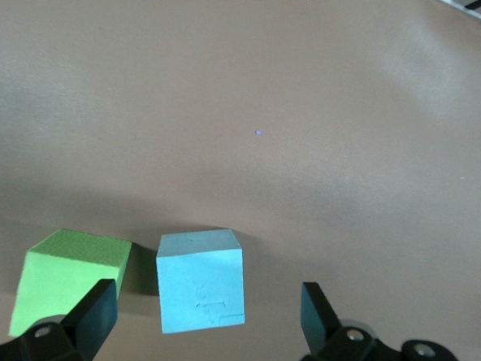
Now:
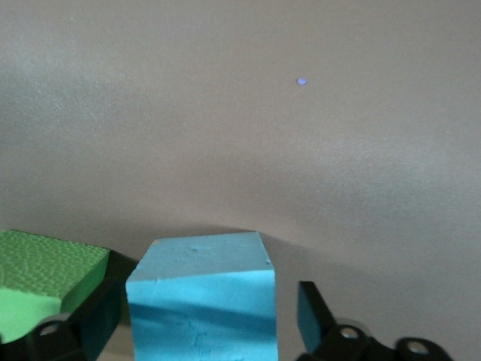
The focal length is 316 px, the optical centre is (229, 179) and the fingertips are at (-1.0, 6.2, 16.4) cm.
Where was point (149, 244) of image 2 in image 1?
[159, 237]
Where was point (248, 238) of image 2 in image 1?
[224, 232]
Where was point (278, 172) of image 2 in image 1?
[243, 190]
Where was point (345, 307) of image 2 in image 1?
[287, 277]
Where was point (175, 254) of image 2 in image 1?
[180, 243]
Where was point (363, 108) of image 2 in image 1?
[297, 150]
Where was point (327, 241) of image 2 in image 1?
[274, 233]
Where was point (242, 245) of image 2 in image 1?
[221, 236]
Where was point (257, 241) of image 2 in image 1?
[230, 234]
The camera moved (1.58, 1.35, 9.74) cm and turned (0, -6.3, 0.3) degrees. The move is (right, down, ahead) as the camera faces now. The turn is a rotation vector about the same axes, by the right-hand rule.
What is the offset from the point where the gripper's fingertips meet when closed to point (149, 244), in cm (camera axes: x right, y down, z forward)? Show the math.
Same point in image 1: (159, 237)
Lens distortion: small
Without the rotation = (159, 237) rotated by (0, 6.3, -0.3) degrees = (195, 236)
Disparity in x = 195 − 149 = 46 px
Pixels from centre = 195 − 229 = -34 px
Depth = (focal length × move right − pixels from centre × move ahead) ÷ disparity = (316 × 1.58 − (-34) × 9.74) ÷ 46 = (499.28 − (-331.16)) ÷ 46 = 830.44 ÷ 46 = 18.1 cm
Right of the camera = (x − centre x) × depth ÷ focal length = (149 − 229) × 18.1 ÷ 316 = -4.6 cm
Down from the camera = (y − centre y) × depth ÷ focal length = (244 − 179) × 18.1 ÷ 316 = 3.7 cm
Offset = (right, down, depth) − fingertips = (-4.6, 3.7, 18.1) − (-1.0, 6.2, 16.4) = (-3.6, -2.5, 1.7) cm
Is that point where the fingertips would close? no
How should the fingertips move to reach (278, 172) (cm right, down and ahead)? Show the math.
Same point in image 1: (243, 190)
Lens distortion: small
Without the rotation = (243, 190) rotated by (0, 6.3, -0.3) degrees = (278, 190)
Disparity in y = 190 − 172 = 18 px
Pixels from centre = 190 − 179 = 11 px
Depth = (focal length × move down − pixels from centre × move ahead) ÷ disparity = (316 × 1.35 − 11 × 9.74) ÷ 18 = (426.6 − 107.14) ÷ 18 = 319.46 ÷ 18 = 17.7 cm
Right of the camera = (x − centre x) × depth ÷ focal length = (278 − 229) × 17.7 ÷ 316 = 2.7 cm
Down from the camera = (y − centre y) × depth ÷ focal length = (172 − 179) × 17.7 ÷ 316 = -0.4 cm
Offset = (right, down, depth) − fingertips = (2.7, -0.4, 17.7) − (-1.0, 6.2, 16.4) = (3.7, -6.6, 1.3) cm
Is that point where the fingertips would close? no
